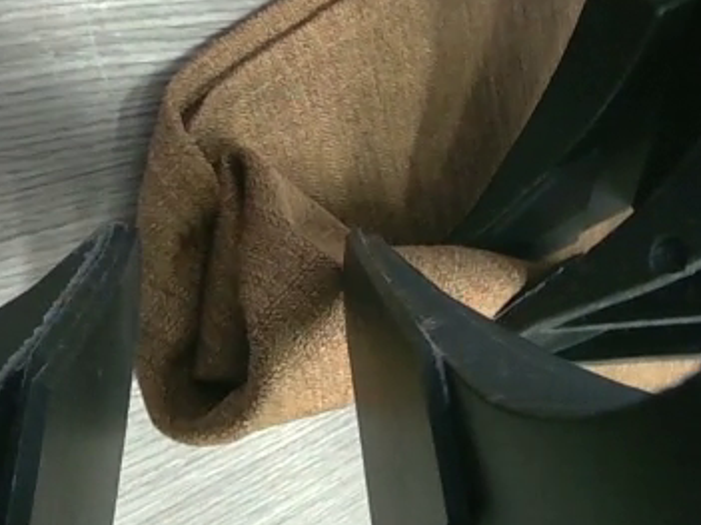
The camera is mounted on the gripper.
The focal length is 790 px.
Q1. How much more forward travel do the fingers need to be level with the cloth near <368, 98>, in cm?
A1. 5.8 centimeters

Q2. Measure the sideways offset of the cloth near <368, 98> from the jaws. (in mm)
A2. Right by 32 millimeters

